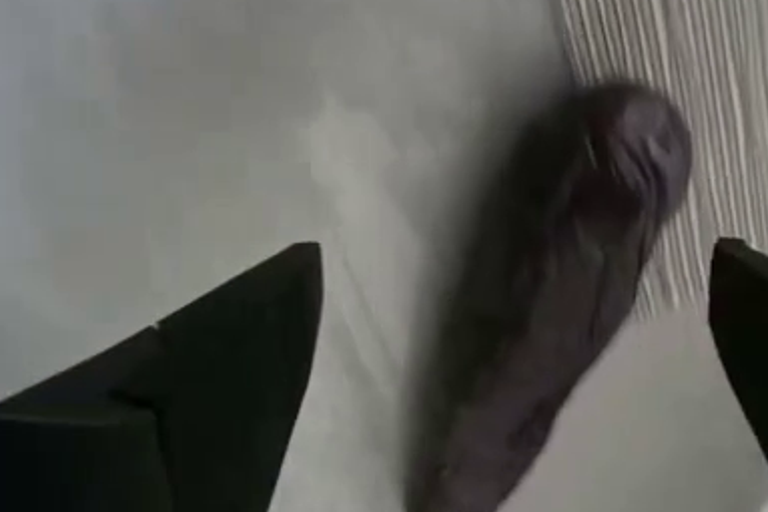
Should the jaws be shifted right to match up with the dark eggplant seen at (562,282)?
yes
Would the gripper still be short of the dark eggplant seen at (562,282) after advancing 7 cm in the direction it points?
no
